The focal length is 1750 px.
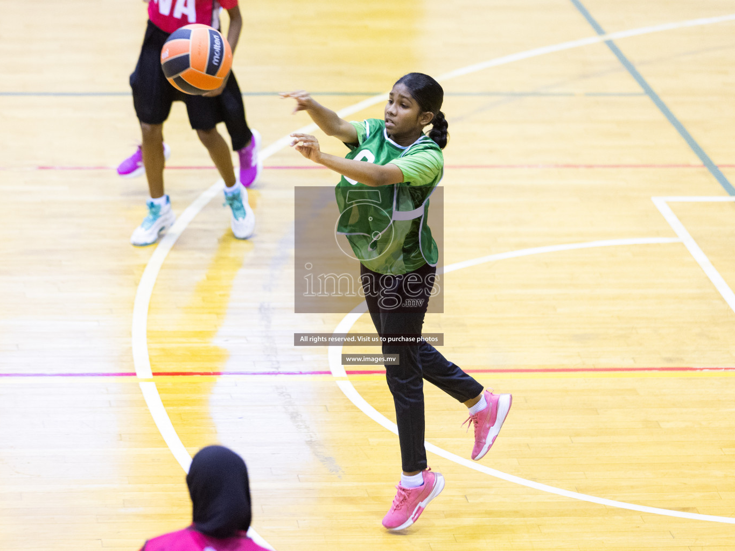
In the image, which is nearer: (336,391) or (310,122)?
(336,391)

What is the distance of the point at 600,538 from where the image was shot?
758cm

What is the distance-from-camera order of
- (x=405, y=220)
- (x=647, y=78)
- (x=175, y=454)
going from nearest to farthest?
(x=405, y=220)
(x=175, y=454)
(x=647, y=78)

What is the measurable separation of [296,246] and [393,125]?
5.15m

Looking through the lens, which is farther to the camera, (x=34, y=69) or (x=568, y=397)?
(x=34, y=69)

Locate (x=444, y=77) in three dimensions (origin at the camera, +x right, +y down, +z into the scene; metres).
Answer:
(0.73, -1.88, 16.64)

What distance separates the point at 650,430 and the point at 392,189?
8.81 ft

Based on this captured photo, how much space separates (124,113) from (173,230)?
123 inches

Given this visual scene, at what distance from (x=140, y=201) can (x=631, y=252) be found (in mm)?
3583

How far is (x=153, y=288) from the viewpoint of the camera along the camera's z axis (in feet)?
35.6

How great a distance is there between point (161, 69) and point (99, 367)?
2206mm

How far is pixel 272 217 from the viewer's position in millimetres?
12461

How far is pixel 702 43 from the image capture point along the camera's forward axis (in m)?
18.3

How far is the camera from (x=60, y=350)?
9736 millimetres

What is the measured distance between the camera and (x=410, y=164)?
6437 millimetres

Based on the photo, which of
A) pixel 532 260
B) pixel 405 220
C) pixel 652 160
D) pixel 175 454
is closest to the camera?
pixel 405 220

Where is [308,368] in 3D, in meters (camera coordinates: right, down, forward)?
(-0.32, 0.51, 9.64)

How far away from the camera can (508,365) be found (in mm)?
9710

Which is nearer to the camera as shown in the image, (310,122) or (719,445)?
(719,445)

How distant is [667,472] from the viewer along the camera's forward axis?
8.31 m

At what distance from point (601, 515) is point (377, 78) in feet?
30.5

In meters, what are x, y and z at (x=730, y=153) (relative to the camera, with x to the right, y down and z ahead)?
(2.92, -0.99, 14.09)

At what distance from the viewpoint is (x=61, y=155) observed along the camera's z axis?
1359 cm
